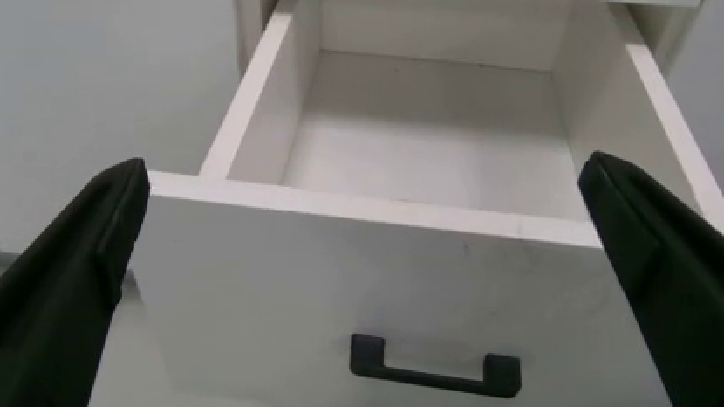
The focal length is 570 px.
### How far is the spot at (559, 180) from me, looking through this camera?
57.4 cm or so.

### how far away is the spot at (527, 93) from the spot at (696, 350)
Approximately 61.8 cm.

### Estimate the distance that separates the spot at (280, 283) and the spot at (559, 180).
About 35.4 cm apart.

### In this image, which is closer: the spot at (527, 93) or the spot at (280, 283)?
Closer: the spot at (280, 283)

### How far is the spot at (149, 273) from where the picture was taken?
It's 32.2 cm away.

